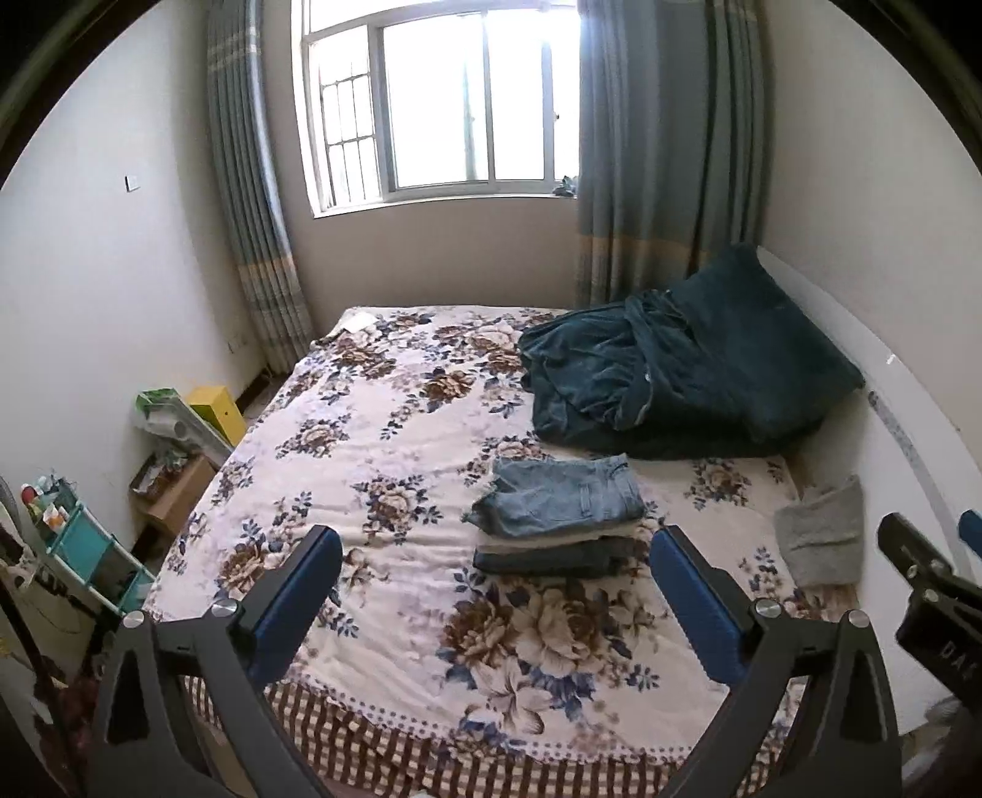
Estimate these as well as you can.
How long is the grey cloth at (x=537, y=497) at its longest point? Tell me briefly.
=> Approximately 12.6 in.
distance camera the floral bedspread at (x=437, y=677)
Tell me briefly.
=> 23.9 in or so.
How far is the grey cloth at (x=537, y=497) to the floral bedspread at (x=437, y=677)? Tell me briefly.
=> ~17.1 in
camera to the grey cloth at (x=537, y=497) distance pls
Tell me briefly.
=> Somewhere near 31.1 in.
